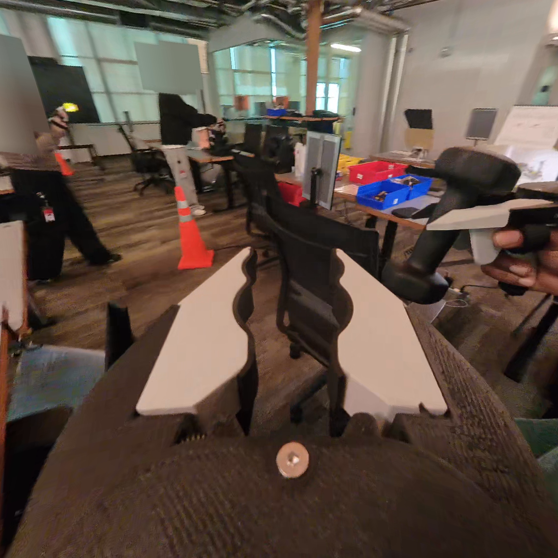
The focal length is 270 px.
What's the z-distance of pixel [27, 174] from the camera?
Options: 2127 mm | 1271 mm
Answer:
2127 mm
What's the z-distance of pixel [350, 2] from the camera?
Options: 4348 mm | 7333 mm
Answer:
4348 mm
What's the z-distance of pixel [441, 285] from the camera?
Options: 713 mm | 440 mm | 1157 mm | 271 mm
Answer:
271 mm
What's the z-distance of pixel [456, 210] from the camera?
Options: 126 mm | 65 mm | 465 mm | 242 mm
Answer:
242 mm
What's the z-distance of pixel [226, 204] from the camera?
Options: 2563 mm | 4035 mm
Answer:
4035 mm
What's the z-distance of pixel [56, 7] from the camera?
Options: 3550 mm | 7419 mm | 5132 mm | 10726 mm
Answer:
5132 mm
